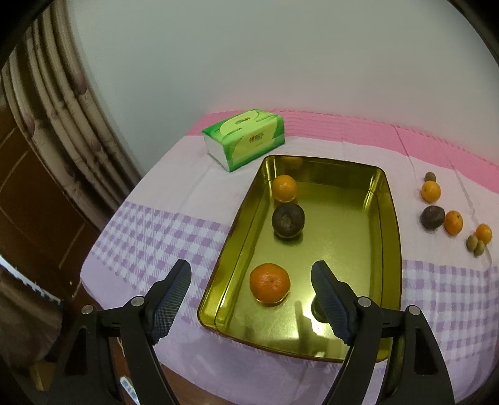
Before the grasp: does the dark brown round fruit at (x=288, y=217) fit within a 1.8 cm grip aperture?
no
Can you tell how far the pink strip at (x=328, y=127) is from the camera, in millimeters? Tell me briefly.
The pink strip at (x=328, y=127) sits 391 mm from the camera.
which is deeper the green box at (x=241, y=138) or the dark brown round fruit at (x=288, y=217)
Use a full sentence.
Between the green box at (x=241, y=138) and the dark brown round fruit at (x=288, y=217), the more distant from the lens is the green box.
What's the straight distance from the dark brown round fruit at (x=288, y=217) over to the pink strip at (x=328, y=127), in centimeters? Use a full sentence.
A string stretched from the dark brown round fruit at (x=288, y=217) to the pink strip at (x=328, y=127) would measure 29.9 cm.
